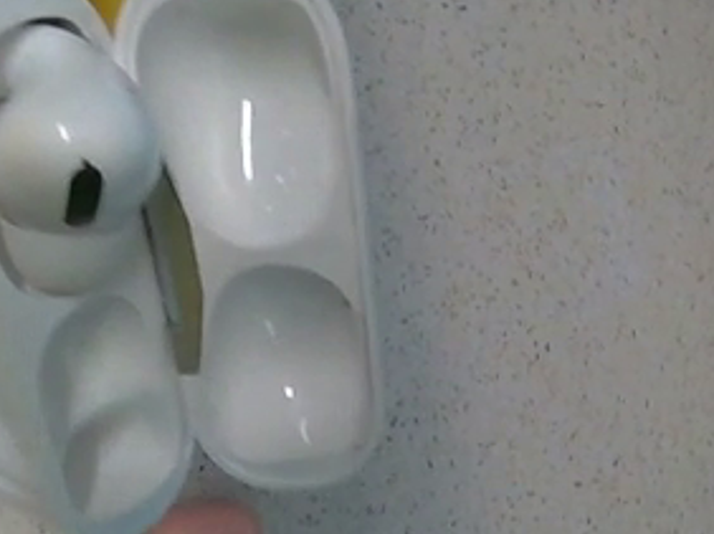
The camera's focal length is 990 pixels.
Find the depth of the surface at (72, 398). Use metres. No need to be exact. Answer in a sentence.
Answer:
That's 0.10m.
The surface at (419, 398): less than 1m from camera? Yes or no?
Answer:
Yes
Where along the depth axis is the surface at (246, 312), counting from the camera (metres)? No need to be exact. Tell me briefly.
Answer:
Around 0.10m.
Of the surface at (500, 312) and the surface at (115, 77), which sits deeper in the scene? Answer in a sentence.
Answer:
That's the surface at (500, 312).
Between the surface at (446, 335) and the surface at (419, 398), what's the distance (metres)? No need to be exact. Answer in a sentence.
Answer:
I get 0.03m.
